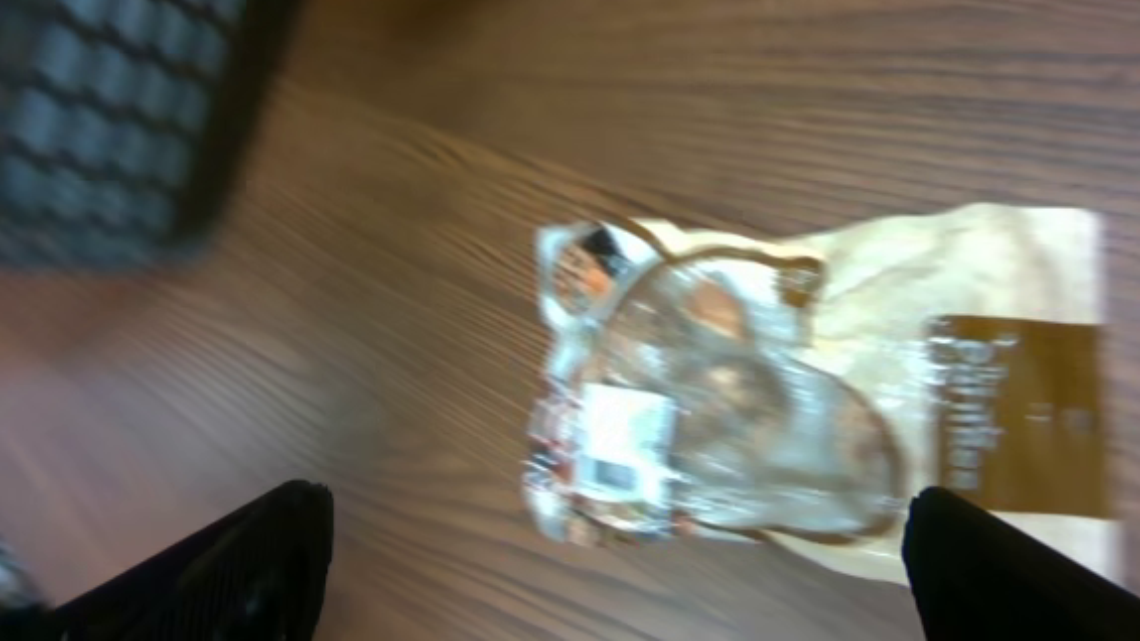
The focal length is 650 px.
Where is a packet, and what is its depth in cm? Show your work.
Pixel: (801, 376)
Edge pixels: (539, 401), (1097, 390)
Size in the image = √((1097 - 539)² + (401 - 390)²) = 558 px
True size ≈ 23.1 cm
Distance from the camera = focal length · true size / size in the image = 650 · 23.1 / 558 = 26.9 cm
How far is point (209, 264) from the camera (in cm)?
44.9
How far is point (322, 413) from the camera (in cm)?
38.6
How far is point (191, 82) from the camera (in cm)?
40.3
